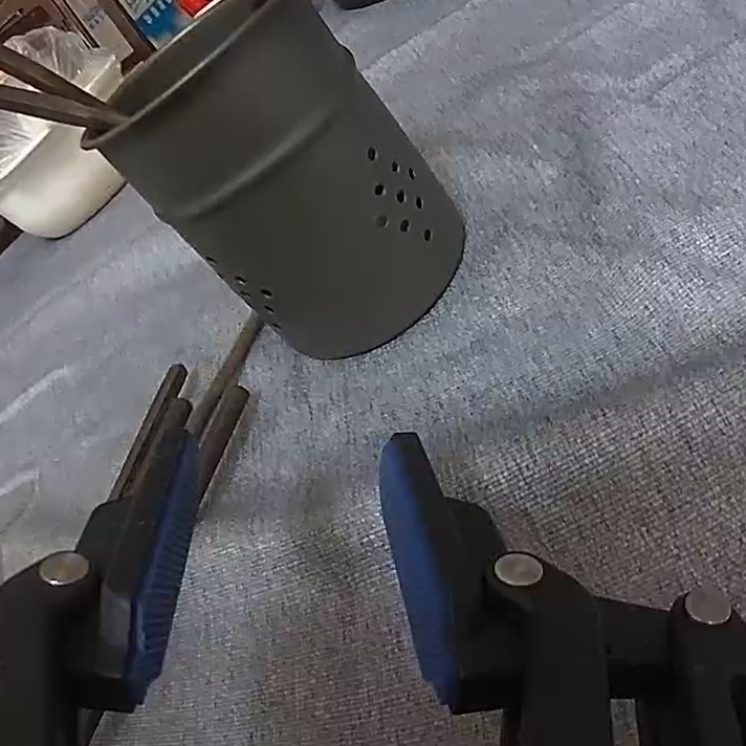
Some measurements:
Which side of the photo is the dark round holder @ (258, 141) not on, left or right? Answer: Right
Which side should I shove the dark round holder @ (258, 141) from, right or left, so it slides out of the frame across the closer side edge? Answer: Right
